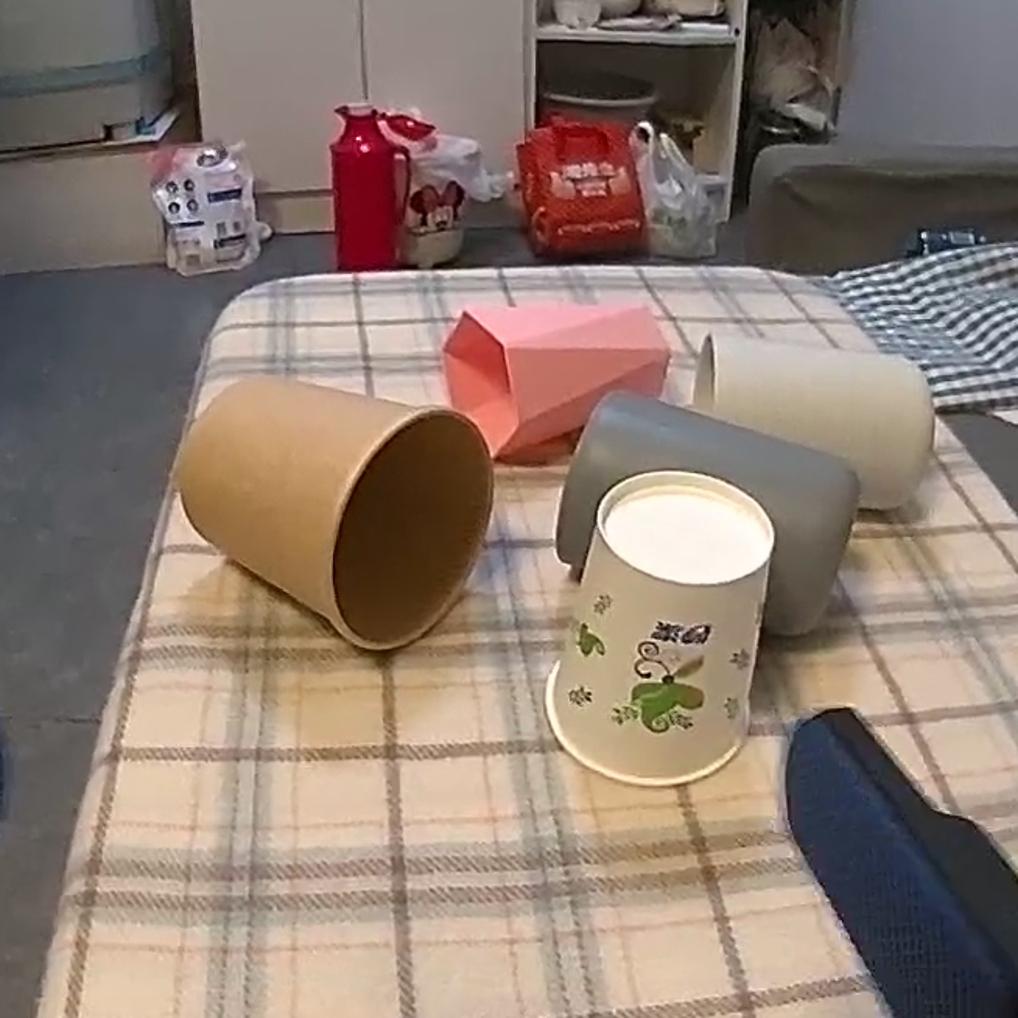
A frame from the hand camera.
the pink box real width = 6.2 cm
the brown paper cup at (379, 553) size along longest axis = 11.8 cm
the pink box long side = 10.7 cm
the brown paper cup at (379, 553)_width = 7.6 cm
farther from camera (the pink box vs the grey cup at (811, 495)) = The pink box
